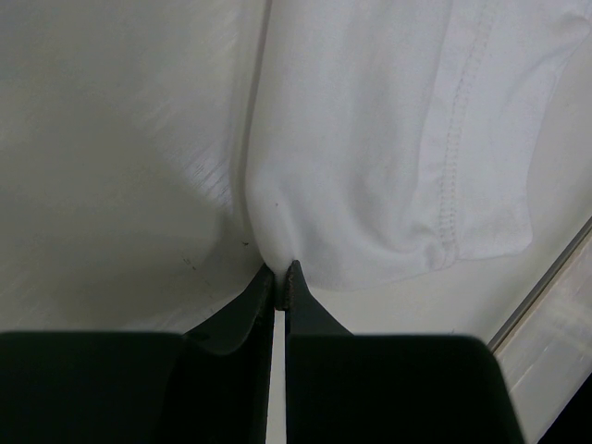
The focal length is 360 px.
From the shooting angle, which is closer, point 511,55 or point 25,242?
point 25,242

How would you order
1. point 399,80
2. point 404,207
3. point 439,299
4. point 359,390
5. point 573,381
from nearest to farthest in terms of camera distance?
1. point 359,390
2. point 399,80
3. point 404,207
4. point 439,299
5. point 573,381

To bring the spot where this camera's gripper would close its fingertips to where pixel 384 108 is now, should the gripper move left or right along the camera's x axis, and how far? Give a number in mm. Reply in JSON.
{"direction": "right", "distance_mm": 41}

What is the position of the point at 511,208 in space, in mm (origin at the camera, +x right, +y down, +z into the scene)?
(122, -10, 205)

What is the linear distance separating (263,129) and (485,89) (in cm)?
11.8

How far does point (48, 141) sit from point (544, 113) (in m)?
0.235

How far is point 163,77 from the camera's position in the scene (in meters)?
0.100

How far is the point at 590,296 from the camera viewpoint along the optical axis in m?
0.461

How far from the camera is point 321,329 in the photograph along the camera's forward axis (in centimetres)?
8.0

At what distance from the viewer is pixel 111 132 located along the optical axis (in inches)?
3.86

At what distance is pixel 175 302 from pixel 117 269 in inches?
0.98

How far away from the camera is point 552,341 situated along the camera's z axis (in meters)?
0.454

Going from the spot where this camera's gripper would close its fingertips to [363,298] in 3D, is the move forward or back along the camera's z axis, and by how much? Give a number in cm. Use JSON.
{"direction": "forward", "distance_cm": 4.3}

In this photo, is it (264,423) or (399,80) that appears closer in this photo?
(264,423)

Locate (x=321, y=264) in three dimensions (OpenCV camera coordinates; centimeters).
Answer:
(1.1, 1.6, 15.5)

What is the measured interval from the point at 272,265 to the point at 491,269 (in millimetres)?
202

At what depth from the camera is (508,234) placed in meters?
0.205

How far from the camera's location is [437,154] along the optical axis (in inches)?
6.64

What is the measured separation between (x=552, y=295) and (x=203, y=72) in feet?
1.328

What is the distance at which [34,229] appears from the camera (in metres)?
0.098

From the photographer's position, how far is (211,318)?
0.286 feet

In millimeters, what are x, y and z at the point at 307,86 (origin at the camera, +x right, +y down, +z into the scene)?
(4, -46, 120)

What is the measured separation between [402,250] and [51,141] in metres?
0.142

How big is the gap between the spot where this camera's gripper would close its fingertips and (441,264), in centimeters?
9.1

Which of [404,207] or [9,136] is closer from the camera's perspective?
[9,136]

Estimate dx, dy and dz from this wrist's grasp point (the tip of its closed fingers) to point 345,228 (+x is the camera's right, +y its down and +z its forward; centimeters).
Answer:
(2.7, -1.5, 0.3)

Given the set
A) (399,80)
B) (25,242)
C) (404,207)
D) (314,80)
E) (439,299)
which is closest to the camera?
(25,242)
